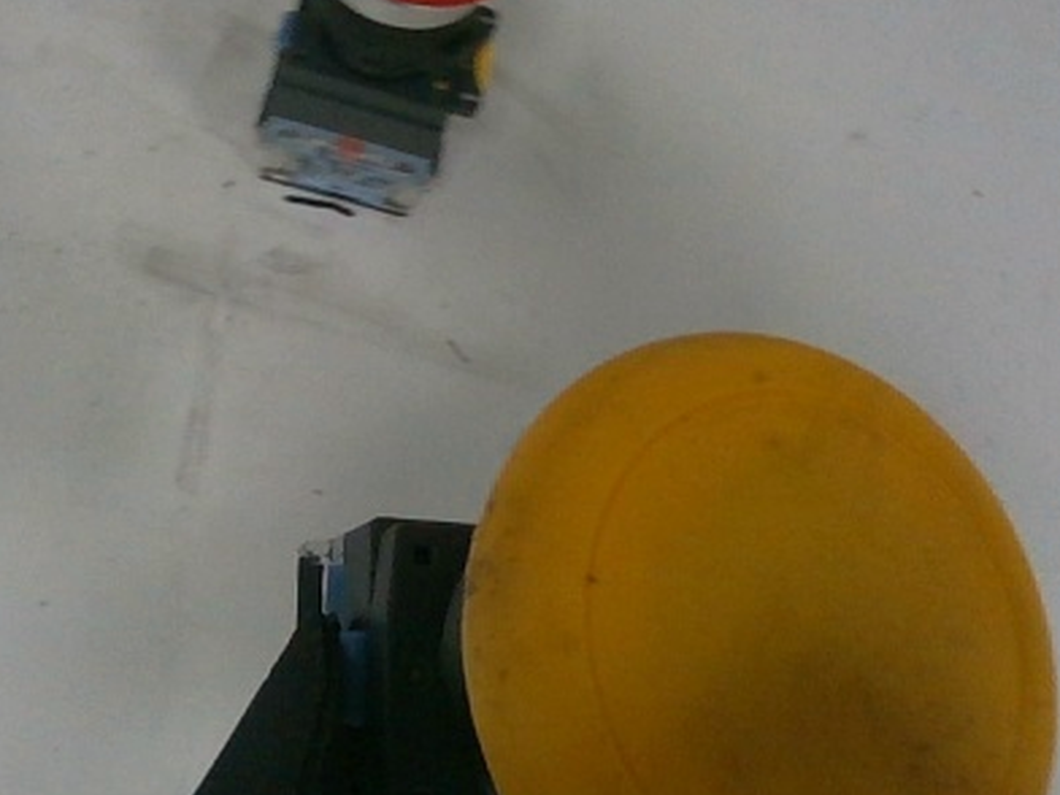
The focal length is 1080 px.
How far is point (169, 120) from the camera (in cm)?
22.6
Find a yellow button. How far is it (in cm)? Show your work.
Pixel: (761, 647)
Edge pixels: (466, 667), (1050, 667)
Apparent size = 1050 - 466 = 584 px
True size ~ 3.7 cm
Distance = focal length * true size / apparent size = 1080 * 3.7 / 584 = 6.8 cm
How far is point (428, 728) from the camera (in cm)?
8.7
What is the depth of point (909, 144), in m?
0.27
